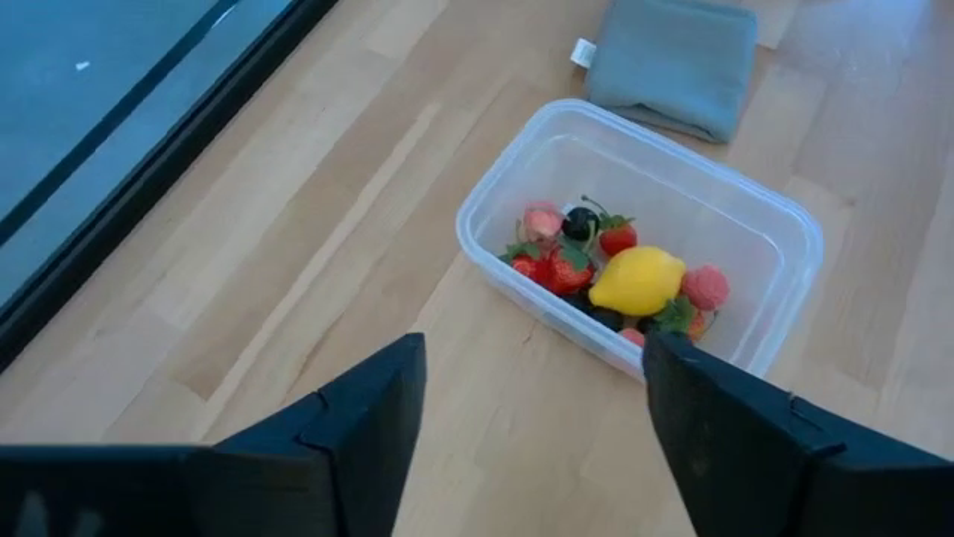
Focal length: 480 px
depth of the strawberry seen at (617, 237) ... 32.9 centimeters
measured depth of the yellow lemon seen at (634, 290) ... 29.7 centimeters
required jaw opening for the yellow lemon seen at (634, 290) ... 4.6 centimeters
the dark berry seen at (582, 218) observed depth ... 33.0 centimeters
